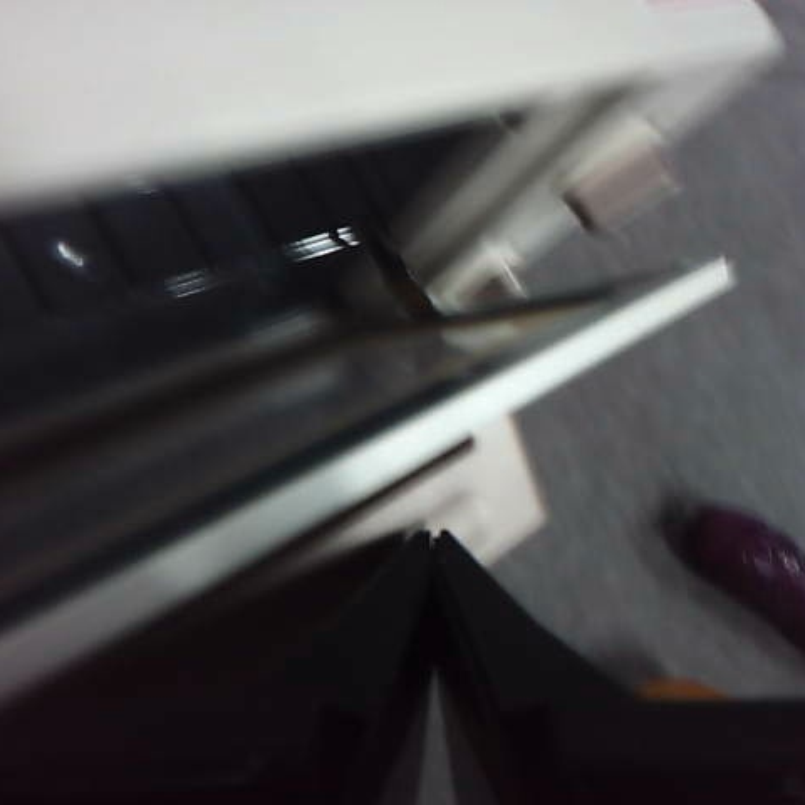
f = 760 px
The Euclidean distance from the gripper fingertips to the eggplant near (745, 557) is 32 cm.
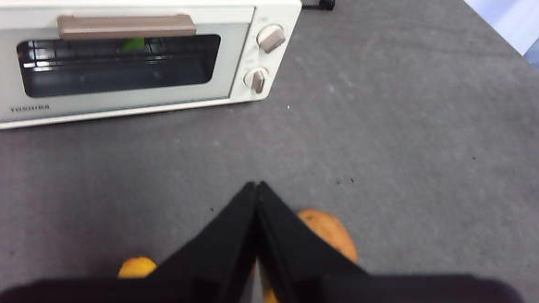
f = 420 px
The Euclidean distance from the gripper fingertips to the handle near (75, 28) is 35 cm.
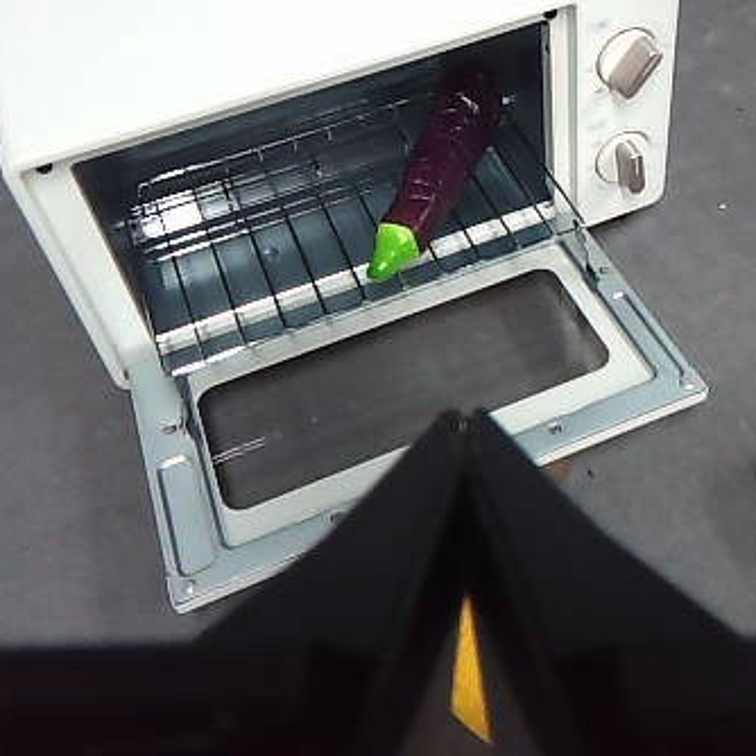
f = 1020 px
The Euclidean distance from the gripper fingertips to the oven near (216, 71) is 43 cm.
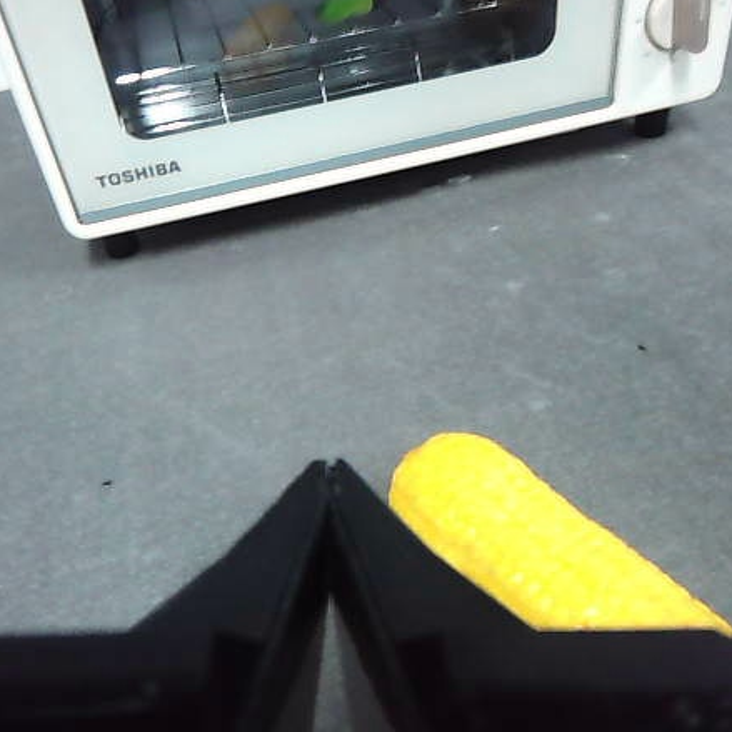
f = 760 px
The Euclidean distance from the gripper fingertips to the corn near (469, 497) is 9 cm.
